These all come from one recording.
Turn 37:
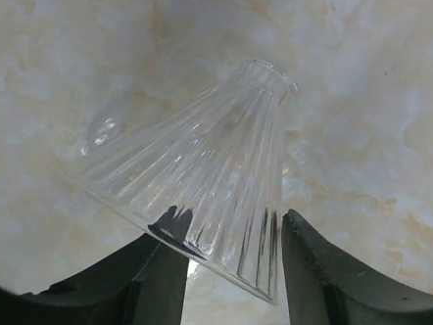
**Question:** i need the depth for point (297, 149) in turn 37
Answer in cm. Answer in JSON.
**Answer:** {"result_cm": 19.3}

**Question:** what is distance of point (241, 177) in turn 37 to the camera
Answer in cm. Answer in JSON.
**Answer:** {"result_cm": 18.6}

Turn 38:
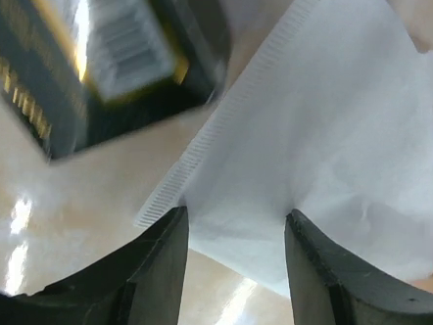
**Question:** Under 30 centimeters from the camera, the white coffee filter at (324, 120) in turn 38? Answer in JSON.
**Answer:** {"result": true}

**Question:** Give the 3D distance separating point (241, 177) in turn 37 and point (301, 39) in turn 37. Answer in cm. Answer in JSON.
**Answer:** {"result_cm": 7.1}

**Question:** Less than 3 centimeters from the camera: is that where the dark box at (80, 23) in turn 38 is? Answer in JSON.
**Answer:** {"result": false}

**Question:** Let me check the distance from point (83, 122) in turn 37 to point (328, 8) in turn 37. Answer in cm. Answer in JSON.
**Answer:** {"result_cm": 12.4}

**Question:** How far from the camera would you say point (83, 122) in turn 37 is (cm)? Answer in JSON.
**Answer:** {"result_cm": 17.6}

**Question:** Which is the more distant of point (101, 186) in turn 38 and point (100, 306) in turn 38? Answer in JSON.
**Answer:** {"result": "point (101, 186) in turn 38"}

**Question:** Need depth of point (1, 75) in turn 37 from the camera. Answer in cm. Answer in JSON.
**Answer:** {"result_cm": 16.6}

